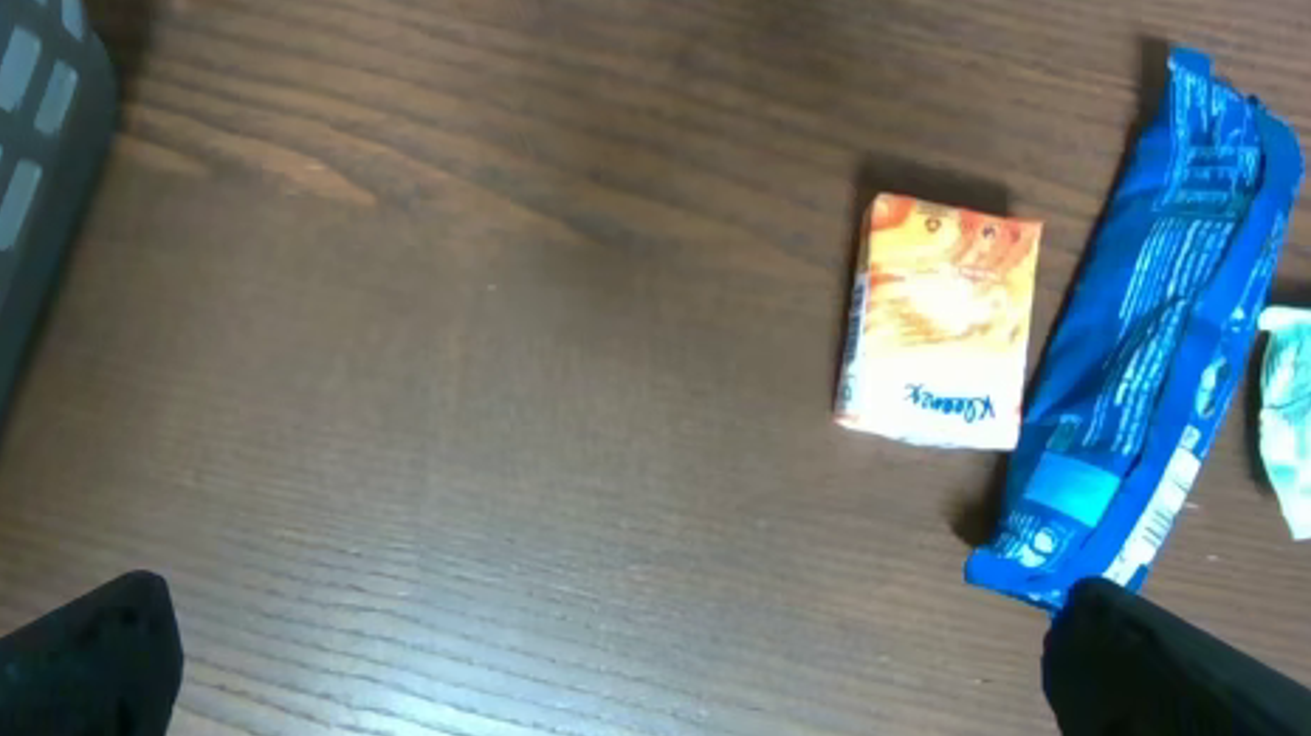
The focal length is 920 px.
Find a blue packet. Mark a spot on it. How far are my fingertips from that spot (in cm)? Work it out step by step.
Where the fingertips would meet: at (599, 629), depth ≈ 9.5 cm
Blue packet: at (1148, 348), depth ≈ 28.5 cm
Forward = object depth − fingertip depth = 28.5 − 9.5 = 19.0 cm
Right of the fingertips ≈ 17.0 cm
Down from the fingertips ≈ -2.0 cm
Distance = √(forward² + right² + down²) = √(19.0² + 17.0² + (-2.0)²) = 25.6 cm
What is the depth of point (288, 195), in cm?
32.5
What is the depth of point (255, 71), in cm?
33.2
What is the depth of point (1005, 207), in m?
0.323
